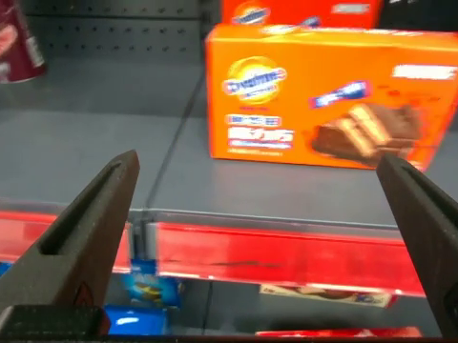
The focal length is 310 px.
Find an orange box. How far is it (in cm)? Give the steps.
Location: (335, 95)
Edge pixels: (341, 166), (347, 29)
Apparent span = √((347 − 341)² + (166 − 29)²) = 137 px
Actual span ≈ 11.2 cm
Depth = focal length × actual span / apparent span = 310 × 11.2 / 137 = 25.3 cm
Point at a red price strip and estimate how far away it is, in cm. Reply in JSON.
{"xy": [317, 252], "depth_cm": 22.7}
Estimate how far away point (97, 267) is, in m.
0.09
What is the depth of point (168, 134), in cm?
31.4
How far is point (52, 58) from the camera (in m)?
0.46
